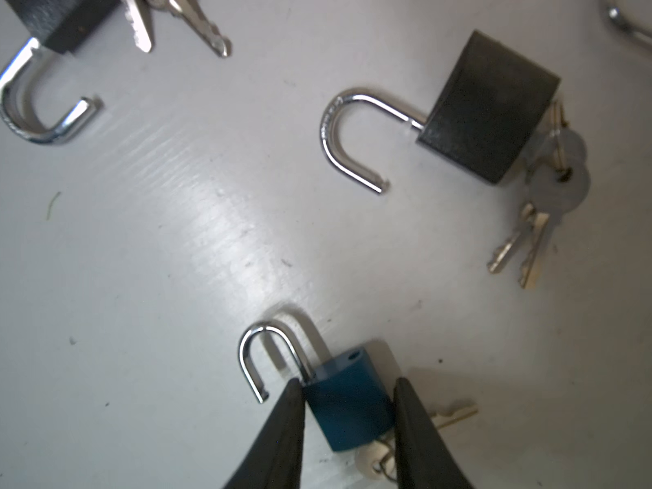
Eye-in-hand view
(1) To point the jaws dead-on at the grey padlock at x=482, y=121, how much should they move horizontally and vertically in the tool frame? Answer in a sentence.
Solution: To face the grey padlock at x=482, y=121 head-on, the hand should translate 1.5 inches to the right and 3.2 inches up.
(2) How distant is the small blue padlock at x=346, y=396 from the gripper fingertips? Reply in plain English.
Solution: Distance from the fingertips to the small blue padlock at x=346, y=396: 0.3 inches.
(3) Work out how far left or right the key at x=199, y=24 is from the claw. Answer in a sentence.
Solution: The lateral shift required before the jaws line up with the key at x=199, y=24 is 1.9 inches to the left.
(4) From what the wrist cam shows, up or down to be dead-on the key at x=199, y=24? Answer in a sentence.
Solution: Judging by the wrist camera, the tool tip reaches alignment with the key at x=199, y=24 by moving up.
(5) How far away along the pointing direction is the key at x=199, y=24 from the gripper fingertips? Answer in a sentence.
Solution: Counting only the direction the gripper points, the key at x=199, y=24 is ahead of the jaw tips by 2.0 inches.
